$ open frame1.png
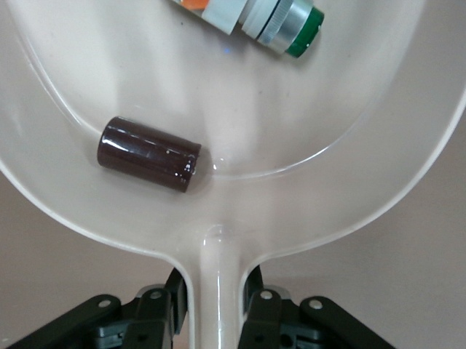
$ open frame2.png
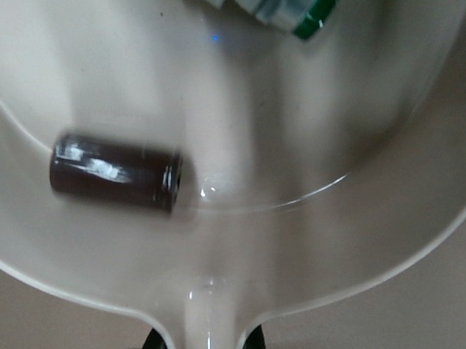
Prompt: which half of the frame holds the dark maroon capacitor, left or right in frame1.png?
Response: Left.

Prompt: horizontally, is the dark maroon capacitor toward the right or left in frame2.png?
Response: Left.

